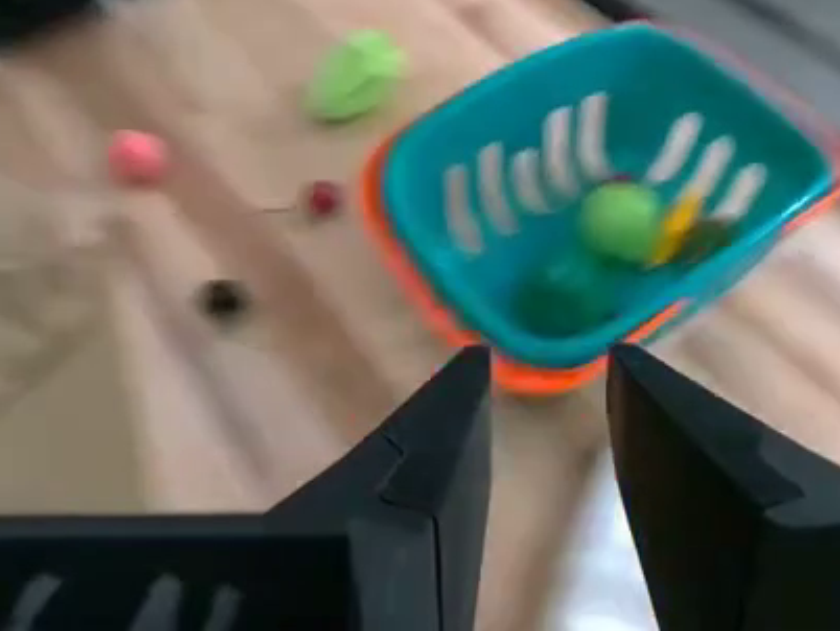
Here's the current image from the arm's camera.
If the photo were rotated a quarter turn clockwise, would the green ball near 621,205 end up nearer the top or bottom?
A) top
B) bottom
B
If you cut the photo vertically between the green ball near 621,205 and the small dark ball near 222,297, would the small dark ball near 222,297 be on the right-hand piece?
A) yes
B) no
B
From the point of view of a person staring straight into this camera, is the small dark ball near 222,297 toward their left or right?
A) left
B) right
B
